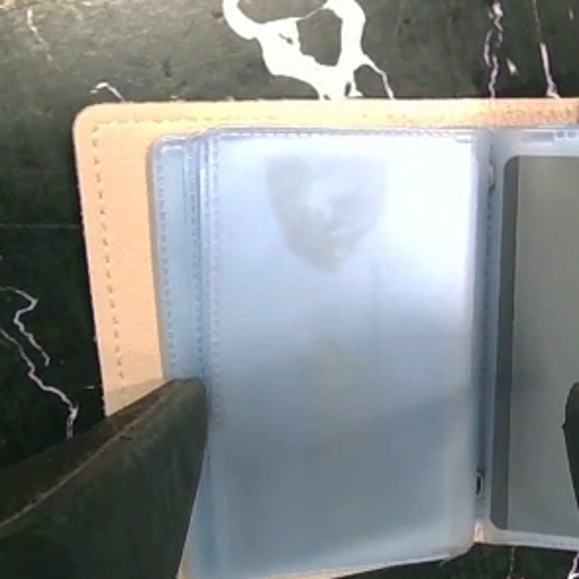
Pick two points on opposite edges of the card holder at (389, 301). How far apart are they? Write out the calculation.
True size ≈ 9.5 cm
Opposite edges: (488, 128), (506, 542)
Size in pixels = √((506 − 488)² + (542 − 128)²) = 414 px
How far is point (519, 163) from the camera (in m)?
0.155
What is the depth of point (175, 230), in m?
0.142
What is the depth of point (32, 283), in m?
0.140
